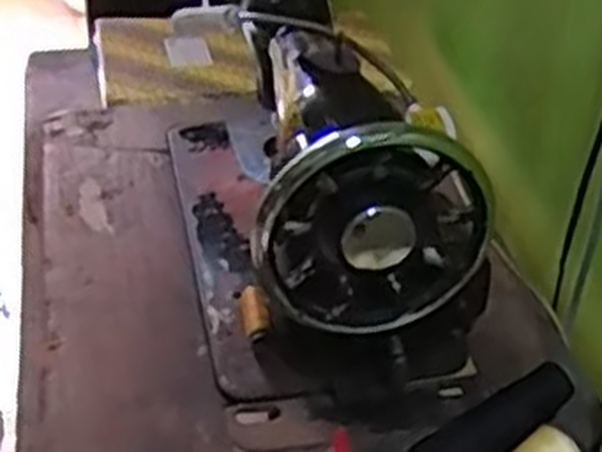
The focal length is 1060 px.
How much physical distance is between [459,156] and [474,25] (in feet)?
1.381

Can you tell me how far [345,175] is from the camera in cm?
58.3

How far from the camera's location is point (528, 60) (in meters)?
0.880

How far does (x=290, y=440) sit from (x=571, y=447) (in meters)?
0.178

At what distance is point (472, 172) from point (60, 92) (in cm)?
55.9

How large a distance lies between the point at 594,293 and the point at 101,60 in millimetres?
560

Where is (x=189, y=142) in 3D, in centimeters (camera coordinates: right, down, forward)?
(-9.8, -7.5, 95.7)

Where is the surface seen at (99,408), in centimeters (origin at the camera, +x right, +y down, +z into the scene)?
(-12.9, 11.8, 70.4)

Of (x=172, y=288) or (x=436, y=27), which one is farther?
(x=436, y=27)

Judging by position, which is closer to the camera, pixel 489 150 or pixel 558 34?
pixel 558 34

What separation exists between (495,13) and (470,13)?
62mm

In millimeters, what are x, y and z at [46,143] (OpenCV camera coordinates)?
(-221, -72, 955)

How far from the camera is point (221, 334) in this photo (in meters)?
0.760

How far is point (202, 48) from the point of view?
109.6 centimetres

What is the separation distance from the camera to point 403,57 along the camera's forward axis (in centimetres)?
110.0

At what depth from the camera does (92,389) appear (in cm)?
71.6

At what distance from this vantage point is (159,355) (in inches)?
29.08

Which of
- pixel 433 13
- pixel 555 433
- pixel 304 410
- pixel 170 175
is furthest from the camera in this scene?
pixel 433 13

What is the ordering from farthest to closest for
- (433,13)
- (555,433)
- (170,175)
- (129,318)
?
(433,13)
(170,175)
(129,318)
(555,433)

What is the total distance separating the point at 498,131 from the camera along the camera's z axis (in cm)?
97.6

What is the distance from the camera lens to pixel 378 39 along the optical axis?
111.8 cm

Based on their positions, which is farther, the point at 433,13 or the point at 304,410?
the point at 433,13

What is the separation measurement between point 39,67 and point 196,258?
1.216 feet
